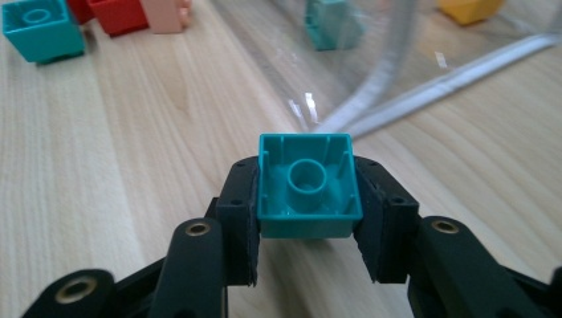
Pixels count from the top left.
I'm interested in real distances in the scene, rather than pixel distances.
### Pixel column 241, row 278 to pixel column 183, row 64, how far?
14.7 cm

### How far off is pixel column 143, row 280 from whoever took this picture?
6.1 cm

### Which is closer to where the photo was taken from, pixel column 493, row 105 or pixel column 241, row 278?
pixel column 241, row 278

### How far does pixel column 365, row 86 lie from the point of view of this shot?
12.6 cm

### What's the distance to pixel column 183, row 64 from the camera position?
17.7 cm

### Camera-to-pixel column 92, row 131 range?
14.7 cm

